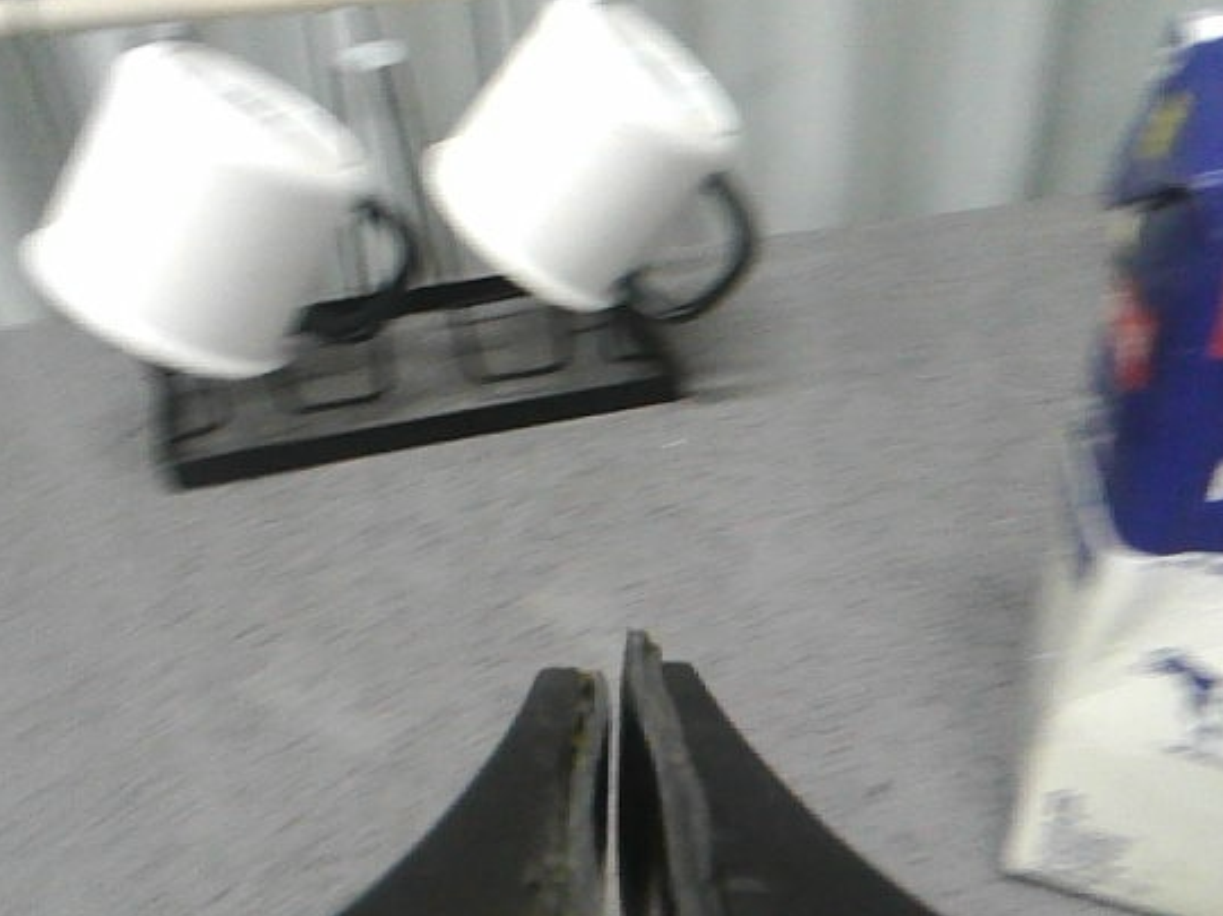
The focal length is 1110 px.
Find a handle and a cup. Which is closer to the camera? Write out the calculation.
Handle: pixel (645, 299), depth ≈ 45.7 cm
Cup: pixel (600, 123), depth ≈ 39.7 cm
Depths: 39.7 < 45.7
Closer: cup
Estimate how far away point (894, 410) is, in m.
0.492
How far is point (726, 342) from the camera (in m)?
0.548
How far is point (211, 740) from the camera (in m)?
0.348
